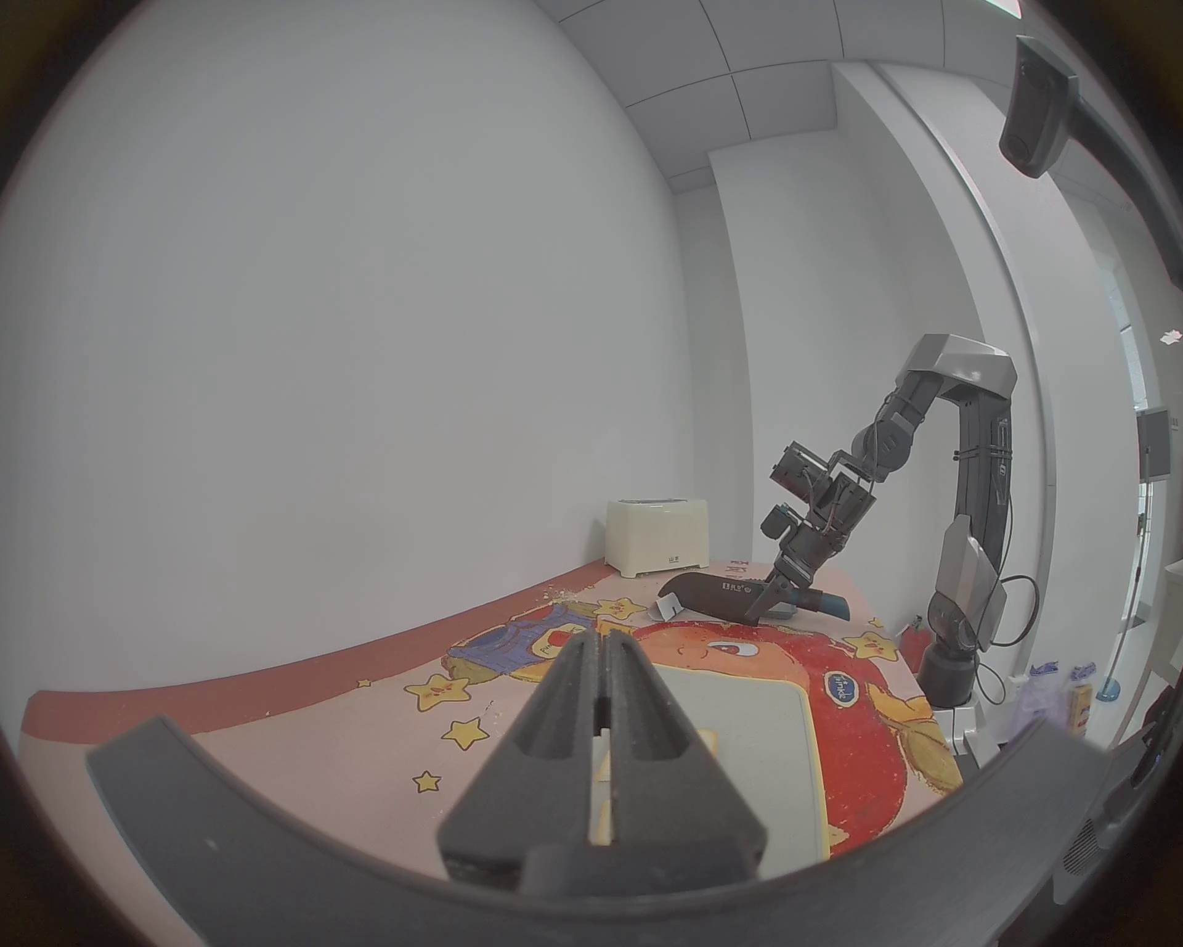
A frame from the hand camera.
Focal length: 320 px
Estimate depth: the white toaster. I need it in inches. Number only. 26.7
